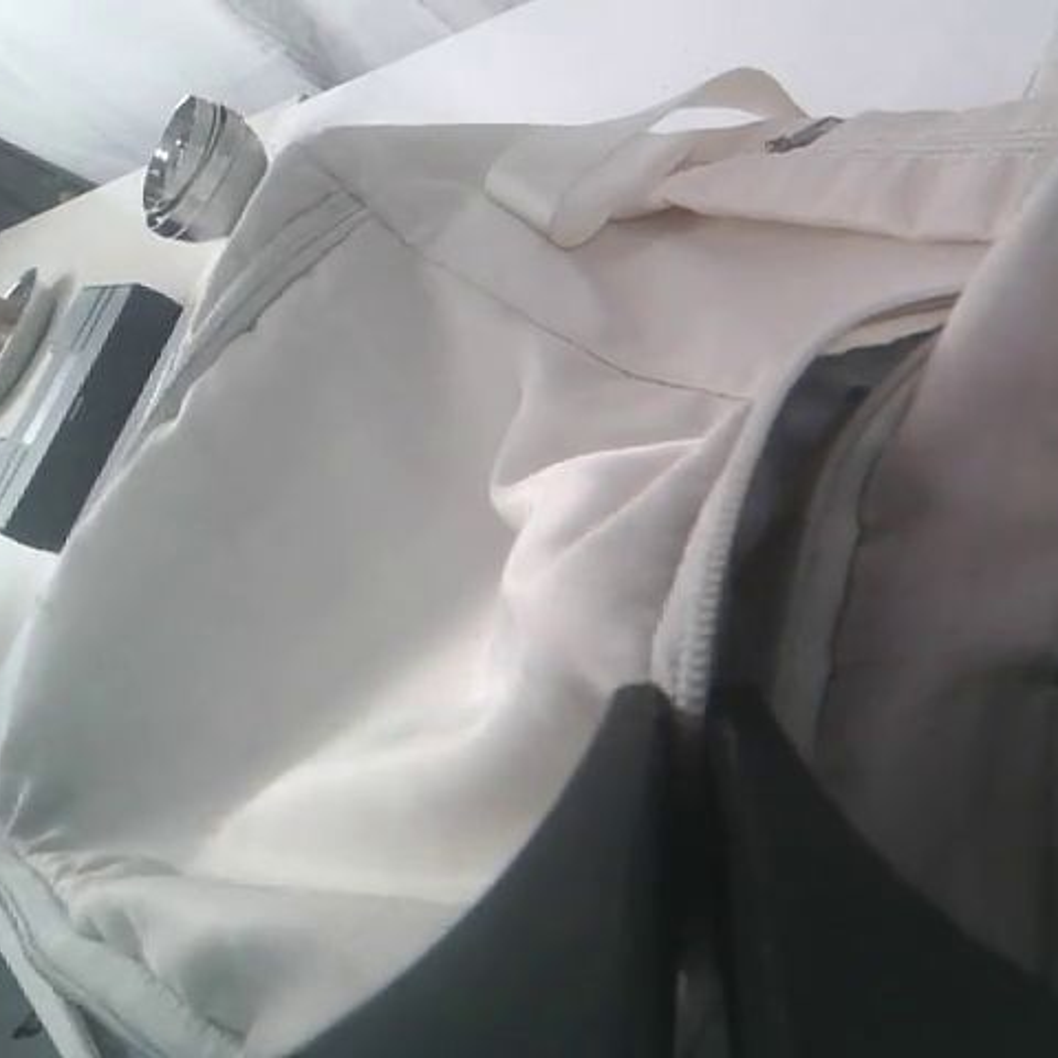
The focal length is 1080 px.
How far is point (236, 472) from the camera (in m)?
0.351
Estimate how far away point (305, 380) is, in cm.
36.3
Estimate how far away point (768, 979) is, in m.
0.066
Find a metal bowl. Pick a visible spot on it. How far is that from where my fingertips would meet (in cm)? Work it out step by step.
Where the fingertips would meet: pixel (682, 790), depth: about 12.0 cm
Metal bowl: pixel (208, 166), depth: about 103.4 cm
Forward = object depth - fingertip depth = 103.4 - 12.0 = 91.4 cm
Right of the fingertips: about -43.5 cm
Down from the fingertips: about -33.5 cm
Distance = sqrt(forward^2 + right^2 + down^2) = sqrt(91.4^2 + (-43.5)^2 + (-33.5)^2) = 106.6 cm
